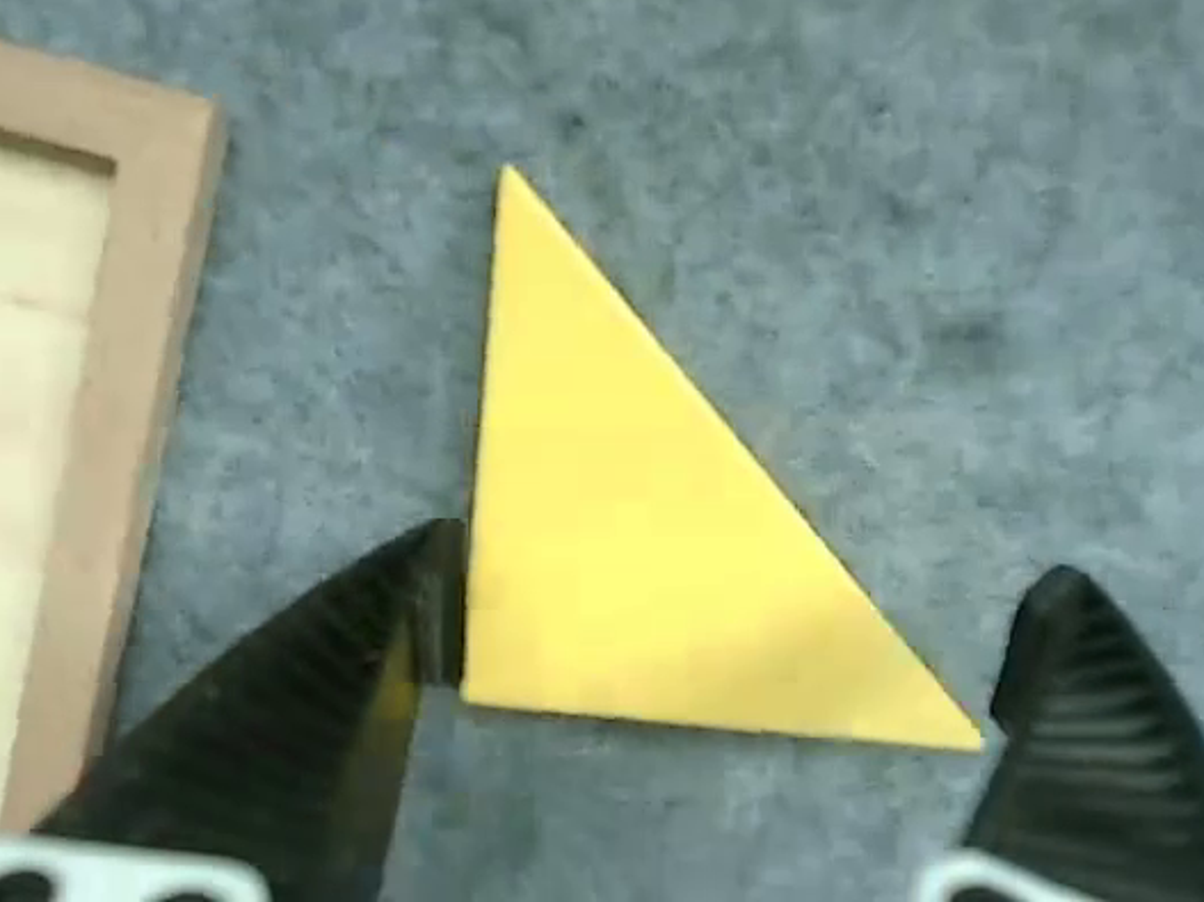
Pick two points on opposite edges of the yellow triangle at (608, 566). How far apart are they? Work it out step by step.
True size ~ 4.8 cm
Endpoints: (462, 688), (747, 452)
Size in pixels = sqrt((747 - 462)**2 + (688 - 452)**2) = 370 px
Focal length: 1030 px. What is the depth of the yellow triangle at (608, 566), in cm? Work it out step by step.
Distance = focal length * true size / size in pixels = 1030 * 4.8 / 370 = 13.4 cm
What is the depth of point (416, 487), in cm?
13.7
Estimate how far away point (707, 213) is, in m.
0.130
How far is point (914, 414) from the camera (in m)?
0.135
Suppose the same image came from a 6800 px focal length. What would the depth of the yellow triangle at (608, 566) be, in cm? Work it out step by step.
Distance = focal length * true size / size in pixels = 6800 * 4.8 / 370 = 88.2 cm
